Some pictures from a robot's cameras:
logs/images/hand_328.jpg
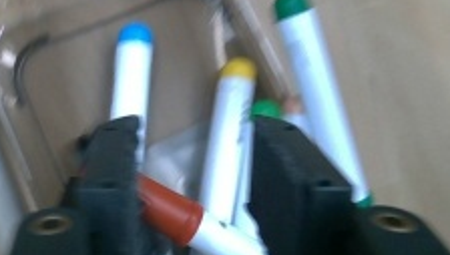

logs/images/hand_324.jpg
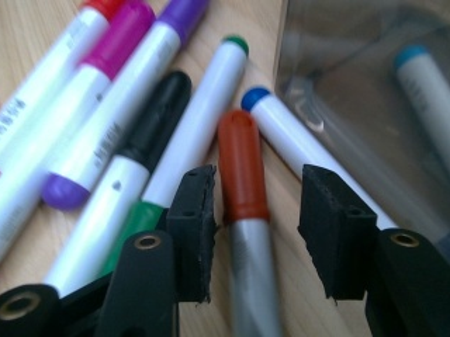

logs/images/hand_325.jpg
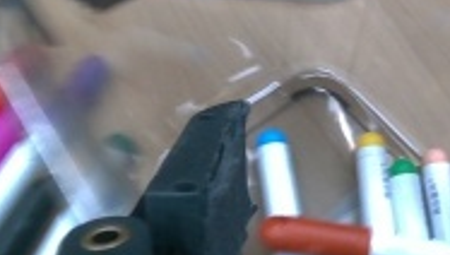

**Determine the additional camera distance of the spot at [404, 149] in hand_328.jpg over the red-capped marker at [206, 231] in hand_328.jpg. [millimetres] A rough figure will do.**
Around 65 mm deeper.

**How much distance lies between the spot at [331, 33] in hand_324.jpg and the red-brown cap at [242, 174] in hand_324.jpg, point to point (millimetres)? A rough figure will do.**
Estimated: 115 mm.

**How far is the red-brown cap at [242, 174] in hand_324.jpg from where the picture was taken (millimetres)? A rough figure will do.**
93 mm, roughly.

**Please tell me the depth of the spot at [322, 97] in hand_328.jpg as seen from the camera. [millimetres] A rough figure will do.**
Roughly 183 mm from the viewpoint.

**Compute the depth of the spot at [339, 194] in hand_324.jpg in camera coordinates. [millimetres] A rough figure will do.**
I'd say 74 mm.

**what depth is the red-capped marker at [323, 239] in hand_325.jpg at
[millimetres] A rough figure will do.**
Close to 223 mm.

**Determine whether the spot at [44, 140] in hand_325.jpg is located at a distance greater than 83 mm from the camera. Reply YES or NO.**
YES

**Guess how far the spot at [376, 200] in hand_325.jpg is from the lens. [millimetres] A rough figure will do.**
About 235 mm.

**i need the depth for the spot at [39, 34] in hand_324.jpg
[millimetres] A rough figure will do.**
The spot at [39, 34] in hand_324.jpg sits about 151 mm away.

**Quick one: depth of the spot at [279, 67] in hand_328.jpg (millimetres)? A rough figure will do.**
I'd say 213 mm.

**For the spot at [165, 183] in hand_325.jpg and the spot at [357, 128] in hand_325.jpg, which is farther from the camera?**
The spot at [357, 128] in hand_325.jpg is further.

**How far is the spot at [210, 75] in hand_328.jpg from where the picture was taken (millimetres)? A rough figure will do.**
Depth: 203 mm.

